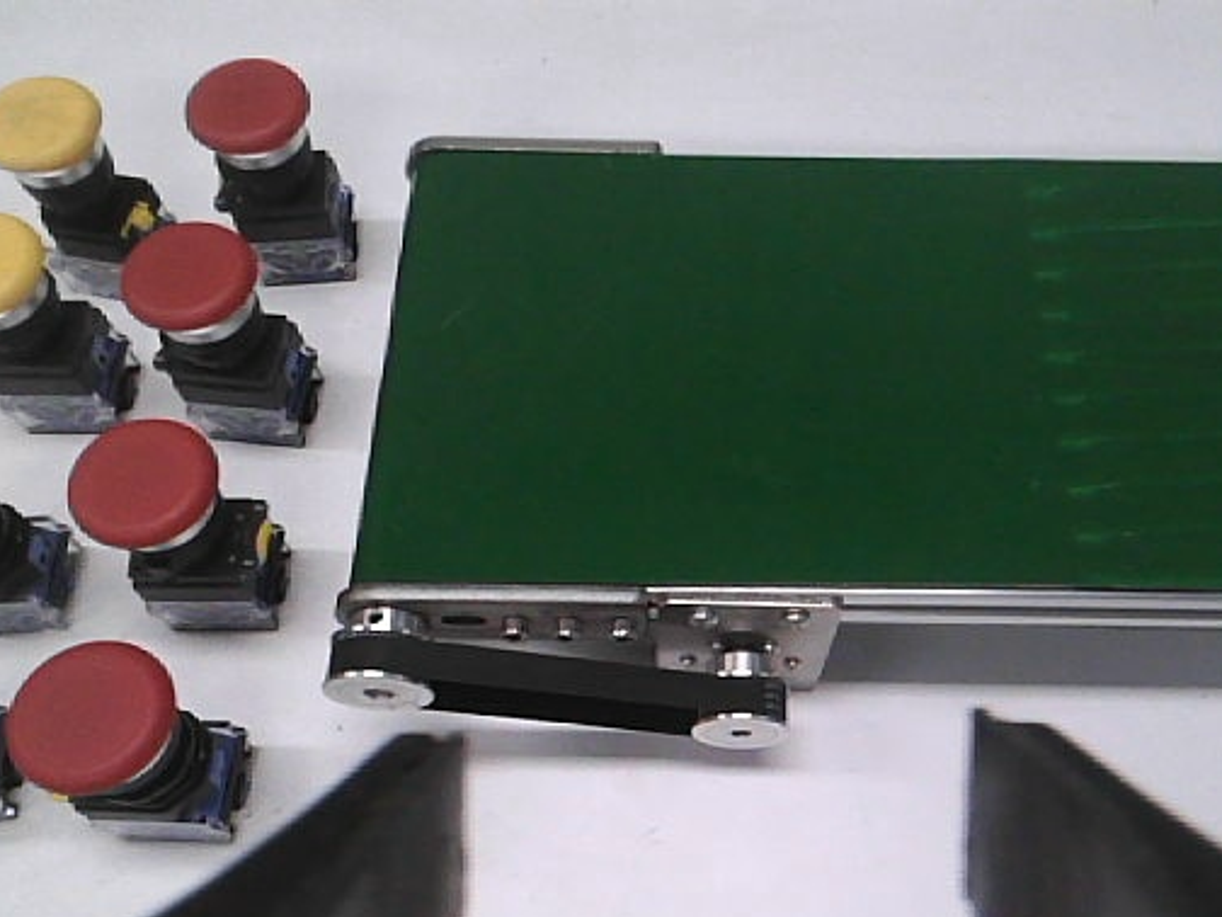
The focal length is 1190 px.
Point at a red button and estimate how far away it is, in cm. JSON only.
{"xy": [95, 714], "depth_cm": 29.0}
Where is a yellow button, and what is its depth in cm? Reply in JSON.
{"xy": [37, 127], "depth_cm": 36.7}
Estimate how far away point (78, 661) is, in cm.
29.5
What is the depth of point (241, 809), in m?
0.353
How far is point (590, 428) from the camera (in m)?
0.331
